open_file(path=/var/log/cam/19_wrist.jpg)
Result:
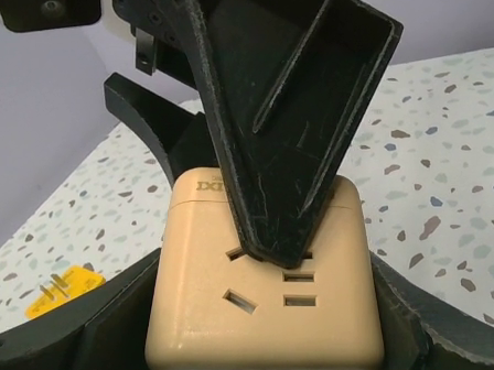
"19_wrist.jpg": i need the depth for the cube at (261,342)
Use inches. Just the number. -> 3.8
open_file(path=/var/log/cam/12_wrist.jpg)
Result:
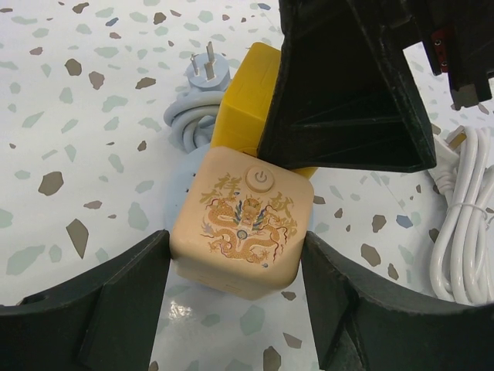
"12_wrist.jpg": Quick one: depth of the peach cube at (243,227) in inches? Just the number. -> 5.0
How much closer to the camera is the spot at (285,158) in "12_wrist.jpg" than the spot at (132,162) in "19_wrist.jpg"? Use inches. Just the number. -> 21.9
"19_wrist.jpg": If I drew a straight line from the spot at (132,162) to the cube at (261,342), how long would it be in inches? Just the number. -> 25.0
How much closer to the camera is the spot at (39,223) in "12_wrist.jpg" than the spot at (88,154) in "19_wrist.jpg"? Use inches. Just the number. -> 24.0
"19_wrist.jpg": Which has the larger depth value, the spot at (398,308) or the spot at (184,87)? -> spot at (184,87)
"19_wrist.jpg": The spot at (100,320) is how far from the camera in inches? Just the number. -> 3.5
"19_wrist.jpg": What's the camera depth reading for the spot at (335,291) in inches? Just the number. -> 4.1
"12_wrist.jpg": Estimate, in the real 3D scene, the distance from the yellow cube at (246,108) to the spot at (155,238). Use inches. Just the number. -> 2.8
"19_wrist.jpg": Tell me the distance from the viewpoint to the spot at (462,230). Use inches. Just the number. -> 14.0
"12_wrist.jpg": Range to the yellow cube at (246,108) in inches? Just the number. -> 5.6
